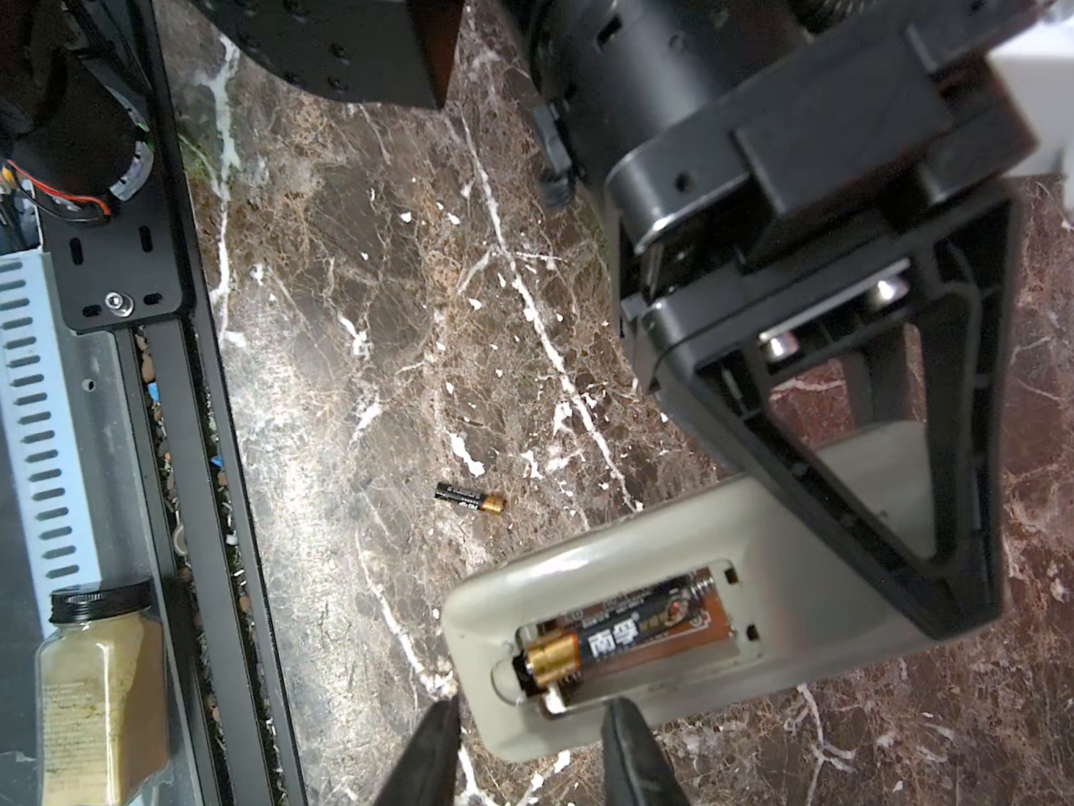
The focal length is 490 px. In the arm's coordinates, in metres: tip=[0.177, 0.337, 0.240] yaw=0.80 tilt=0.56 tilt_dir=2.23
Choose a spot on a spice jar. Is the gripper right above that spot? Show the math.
Spice jar: pixel (102, 713)
Spot straight below the gripper: (510, 664)
Error right in the picture ≈ -0.200 m
Error up in the picture ≈ -0.062 m
Picture right, in the arm's axes = (cos(yaw), sin(yaw)) = (cos(0.80), sin(0.80)) = (0.697, 0.717)
Picture up, in the arm's axes = (-sin(yaw), cos(yaw)) = (-0.717, 0.697)
Move = error right · picture right + error up · picture up = -0.200 · (0.697, 0.717) + (-0.062) · (-0.717, 0.697) = (-0.095, -0.187) m
Target = tip + move = (0.177, 0.337) + (-0.095, -0.187) = (0.082, 0.150) m
Length of the move = √((-0.095)² + (-0.187)²) = 0.210 m
Lined up (within 0.02 m)? 0.210 ≥ 0.02, so no
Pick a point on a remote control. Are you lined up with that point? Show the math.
Remote control: pixel (776, 562)
Spot straight below the gripper: (510, 664)
Error right in the picture ≈ 0.061 m
Error up in the picture ≈ 0.026 m
Picture right, in the arm's axes = (cos(yaw), sin(yaw)) = (cos(0.80), sin(0.80)) = (0.697, 0.717)
Picture up, in the arm's axes = (-sin(yaw), cos(yaw)) = (-0.717, 0.697)
Move = error right · picture right + error up · picture up = 0.061 · (0.697, 0.717) + 0.026 · (-0.717, 0.697) = (0.024, 0.062) m
Target = tip + move = (0.177, 0.337) + (0.024, 0.062) = (0.201, 0.399) m
Length of the move = √(0.024² + 0.062²) = 0.066 m
Lined up (within 0.02 m)? 0.066 ≥ 0.02, so no
